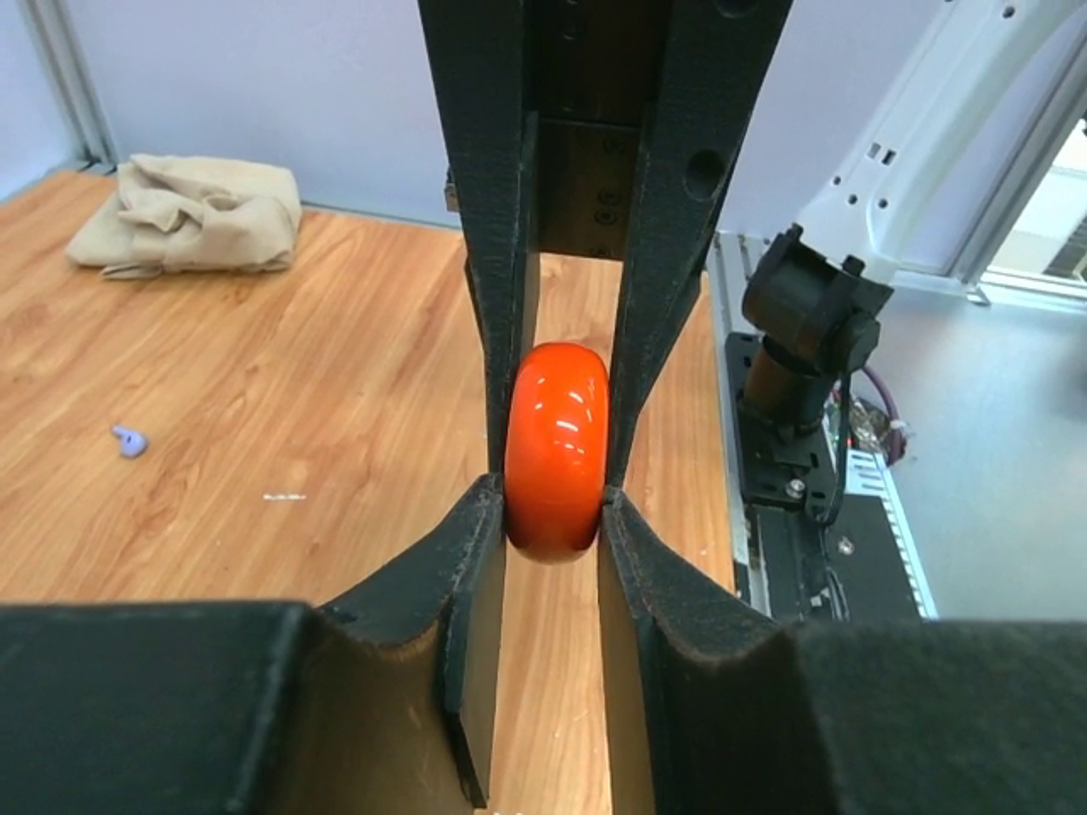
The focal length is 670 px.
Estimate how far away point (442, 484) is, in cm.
45.1
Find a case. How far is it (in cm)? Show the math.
Position in the image: (557, 438)
Endpoints: (551, 563), (560, 342)
Span in pixels = sqrt((560 - 551)^2 + (563 - 342)^2) = 221 px
Physical span ≈ 4.6 cm
Depth = focal length * physical span / span in pixels = 670 * 4.6 / 221 = 13.9 cm
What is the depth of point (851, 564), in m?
0.434
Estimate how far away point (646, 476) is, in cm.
47.7
